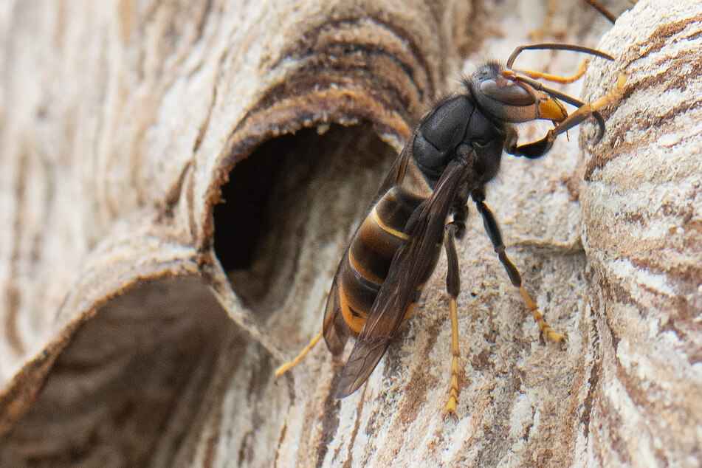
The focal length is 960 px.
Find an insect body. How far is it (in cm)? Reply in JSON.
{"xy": [438, 201], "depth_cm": 6.6}
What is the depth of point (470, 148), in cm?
6.8
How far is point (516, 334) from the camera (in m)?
0.06
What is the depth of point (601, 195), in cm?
6.1
